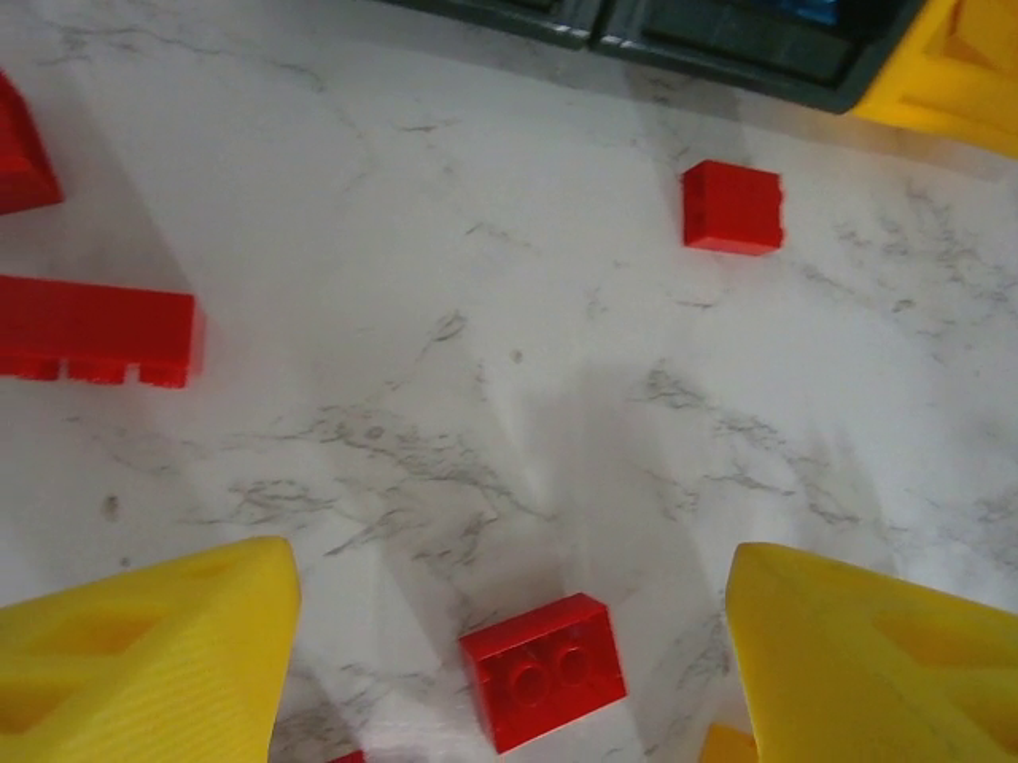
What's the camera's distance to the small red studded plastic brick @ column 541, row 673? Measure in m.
0.198m.

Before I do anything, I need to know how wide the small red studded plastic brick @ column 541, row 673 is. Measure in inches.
1.9in.

